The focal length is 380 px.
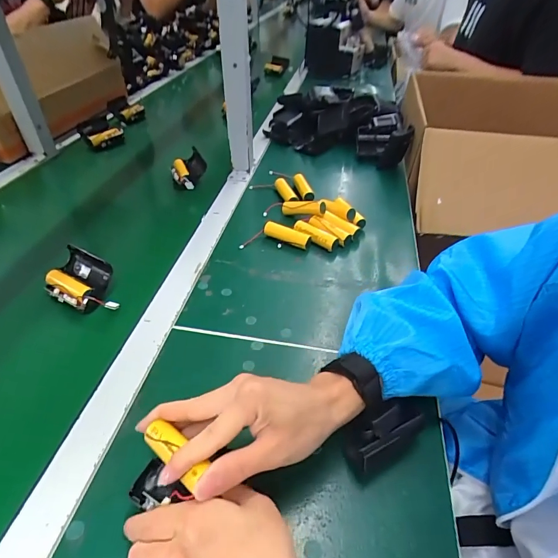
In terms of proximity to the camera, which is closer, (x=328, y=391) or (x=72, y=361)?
(x=328, y=391)

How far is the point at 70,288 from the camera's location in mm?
472

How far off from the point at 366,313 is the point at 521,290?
129mm

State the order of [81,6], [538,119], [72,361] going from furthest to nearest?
1. [81,6]
2. [538,119]
3. [72,361]

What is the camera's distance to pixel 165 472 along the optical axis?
0.256 m

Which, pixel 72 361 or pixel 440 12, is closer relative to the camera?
pixel 72 361

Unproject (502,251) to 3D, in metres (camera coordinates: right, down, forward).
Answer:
(0.220, -0.027, 0.373)

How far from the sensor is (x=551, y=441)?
10.77 inches

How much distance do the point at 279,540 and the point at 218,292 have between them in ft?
1.032

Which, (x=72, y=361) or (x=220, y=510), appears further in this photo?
(x=72, y=361)

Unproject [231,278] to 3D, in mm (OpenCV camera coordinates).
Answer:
(-64, 0, 514)

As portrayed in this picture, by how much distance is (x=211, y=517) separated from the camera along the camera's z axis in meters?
0.236

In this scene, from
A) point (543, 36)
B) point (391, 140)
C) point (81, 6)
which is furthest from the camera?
point (81, 6)

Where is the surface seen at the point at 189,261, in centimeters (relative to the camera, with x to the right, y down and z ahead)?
(-12.7, -2.4, 53.5)

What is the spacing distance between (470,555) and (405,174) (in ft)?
2.016

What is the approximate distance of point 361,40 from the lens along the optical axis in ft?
4.198

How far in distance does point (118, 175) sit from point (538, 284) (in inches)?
35.04

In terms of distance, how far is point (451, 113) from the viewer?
974mm

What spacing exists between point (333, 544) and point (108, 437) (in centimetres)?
21.3

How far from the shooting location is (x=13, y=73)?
28.28 inches

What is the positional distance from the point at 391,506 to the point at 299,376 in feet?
0.475

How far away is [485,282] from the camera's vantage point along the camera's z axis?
362mm

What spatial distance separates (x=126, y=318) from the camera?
0.455 meters
